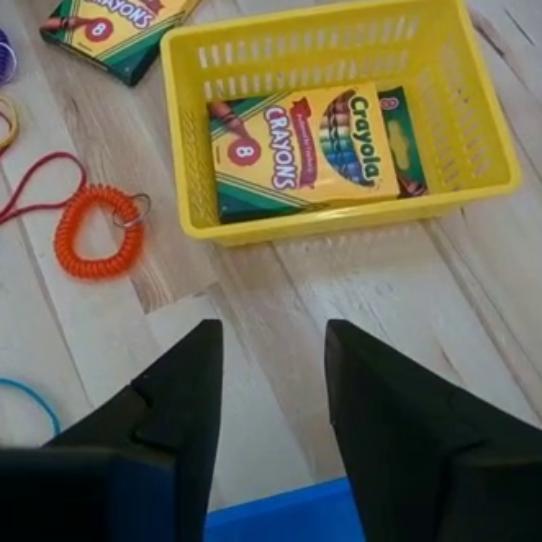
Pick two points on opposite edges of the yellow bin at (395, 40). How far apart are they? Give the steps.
Actual size ≈ 15.2 cm
Edge pixels: (172, 141), (494, 94)
Size in the image = √((494 - 172)² + (141 - 94)²) = 325 px
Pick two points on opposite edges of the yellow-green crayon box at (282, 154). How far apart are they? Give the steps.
Actual size ≈ 9.5 cm
Edge pixels: (214, 163), (387, 141)
Size in the image = √((387 - 214)² + (163 - 141)²) = 174 px
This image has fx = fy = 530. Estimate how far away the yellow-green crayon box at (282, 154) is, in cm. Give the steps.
Depth = focal length · actual size / size in the image = 530 · 9.5 / 174 = 28.9 cm
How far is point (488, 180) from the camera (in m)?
0.249
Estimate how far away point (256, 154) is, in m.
0.294
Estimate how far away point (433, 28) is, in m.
0.278
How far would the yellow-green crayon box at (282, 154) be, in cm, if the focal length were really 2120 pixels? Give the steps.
Depth = focal length · actual size / size in the image = 2120 · 9.5 / 174 = 115.7 cm
